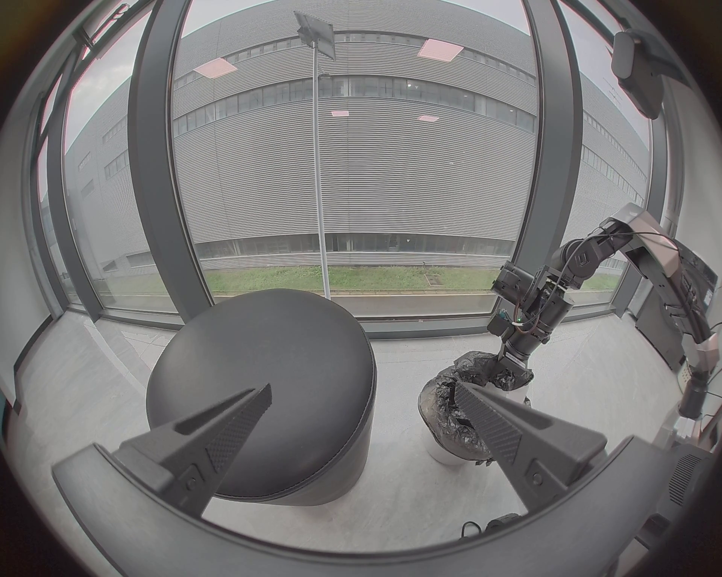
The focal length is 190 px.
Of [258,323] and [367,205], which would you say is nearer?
[258,323]

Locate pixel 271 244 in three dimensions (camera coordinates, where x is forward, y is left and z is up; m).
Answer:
(0.647, 0.318, 0.159)

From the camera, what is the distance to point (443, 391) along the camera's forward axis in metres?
0.363

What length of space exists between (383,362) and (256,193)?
2.426 feet

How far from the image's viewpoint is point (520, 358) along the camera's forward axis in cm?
30.7

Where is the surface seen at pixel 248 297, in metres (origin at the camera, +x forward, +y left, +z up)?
(0.289, 0.183, -0.013)

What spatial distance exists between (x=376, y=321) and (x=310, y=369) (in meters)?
0.653

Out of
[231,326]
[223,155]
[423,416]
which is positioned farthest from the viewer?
[223,155]

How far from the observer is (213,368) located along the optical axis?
0.579ft

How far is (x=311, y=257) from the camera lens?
68.0 cm

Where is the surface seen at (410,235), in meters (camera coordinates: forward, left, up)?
(0.657, -0.173, 0.190)

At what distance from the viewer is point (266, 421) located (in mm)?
139

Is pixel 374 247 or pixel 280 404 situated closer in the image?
pixel 280 404

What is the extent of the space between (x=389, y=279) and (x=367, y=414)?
0.612 meters

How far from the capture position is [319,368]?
0.188 metres

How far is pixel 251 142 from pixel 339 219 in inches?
15.11

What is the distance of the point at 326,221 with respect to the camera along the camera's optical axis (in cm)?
62.3

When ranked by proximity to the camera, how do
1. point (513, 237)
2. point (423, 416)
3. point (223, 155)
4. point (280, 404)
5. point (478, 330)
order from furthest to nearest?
point (478, 330), point (513, 237), point (223, 155), point (423, 416), point (280, 404)

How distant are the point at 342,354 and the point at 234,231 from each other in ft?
2.152

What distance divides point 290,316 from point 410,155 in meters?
0.580

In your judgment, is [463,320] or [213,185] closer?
[213,185]

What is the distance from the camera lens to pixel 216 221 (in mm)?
581

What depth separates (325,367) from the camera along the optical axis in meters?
0.190
